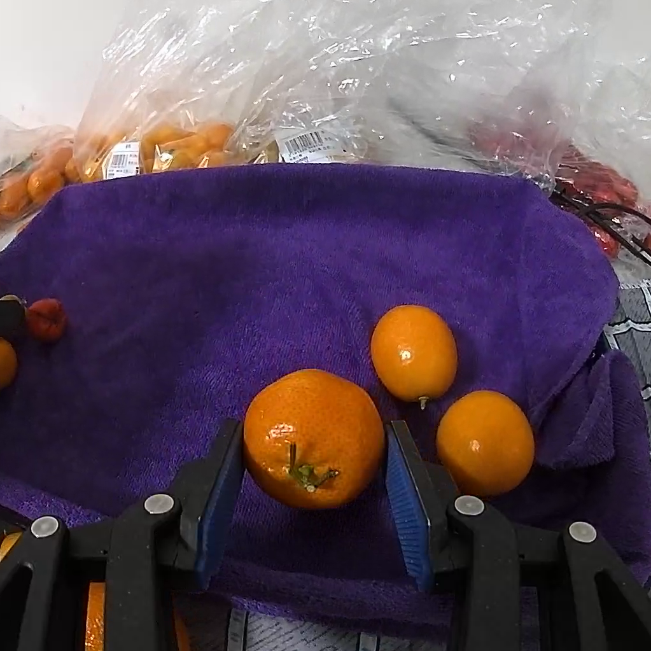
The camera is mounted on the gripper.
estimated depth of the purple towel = 19.8 cm
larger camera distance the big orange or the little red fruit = the little red fruit
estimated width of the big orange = 4.0 cm
